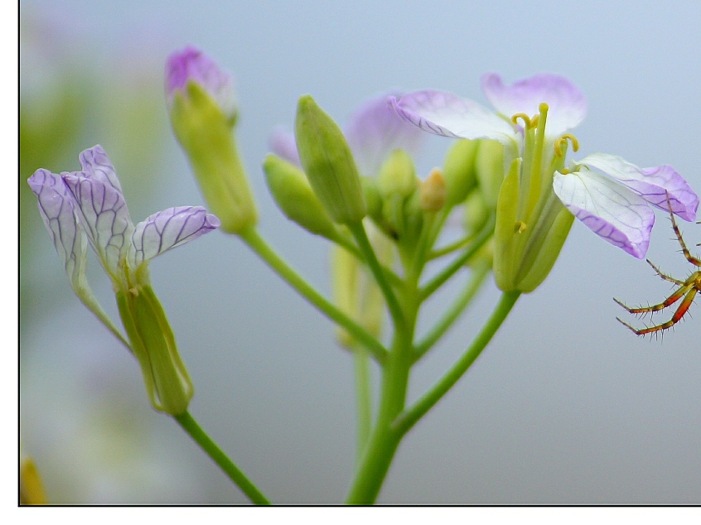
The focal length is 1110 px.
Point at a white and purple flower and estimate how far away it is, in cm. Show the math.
Location: (575, 185)
Endpoints: (391, 98), (692, 219)
Size in pixels = sqrt((692 - 391)^2 + (219 - 98)^2) = 324 px
True size: about 2.0 cm
Distance from the camera = focal length * true size / size in pixels = 1110 * 2.0 / 324 = 6.9 cm
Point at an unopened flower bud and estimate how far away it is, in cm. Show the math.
Location: (210, 135)
Endpoints: (183, 50), (239, 231)
Size in pixels = sqrt((239 - 183)^2 + (231 - 50)^2) = 189 px
True size: about 1.4 cm
Distance from the camera = focal length * true size / size in pixels = 1110 * 1.4 / 189 = 8.2 cm
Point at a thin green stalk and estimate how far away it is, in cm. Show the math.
Location: (382, 427)
Endpoints: (364, 503), (407, 329)
Size in pixels = sqrt((407 - 364)^2 + (503 - 329)^2) = 179 px
True size: about 1.2 cm
Distance from the camera = focal length * true size / size in pixels = 1110 * 1.2 / 179 = 7.4 cm
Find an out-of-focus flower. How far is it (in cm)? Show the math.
Location: (120, 262)
Endpoints: (80, 153), (185, 409)
Size in pixels = sqrt((185 - 80)^2 + (409 - 153)^2) = 277 px
True size: about 1.7 cm
Distance from the camera = focal length * true size / size in pixels = 1110 * 1.7 / 277 = 6.8 cm
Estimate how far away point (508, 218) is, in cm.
6.9
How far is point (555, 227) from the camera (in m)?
0.069
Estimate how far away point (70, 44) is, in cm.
9.9
